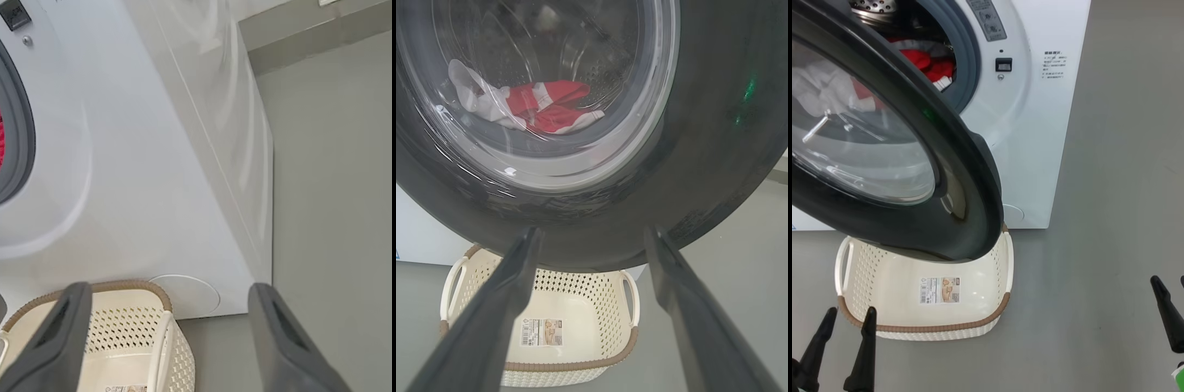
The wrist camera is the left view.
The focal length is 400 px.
The depth of the basket seen at (117, 379) is 554 mm.
The depth of pixel (184, 287) is 509 mm.
The depth of pixel (362, 364) is 451 mm.
The depth of pixel (231, 31) is 661 mm.
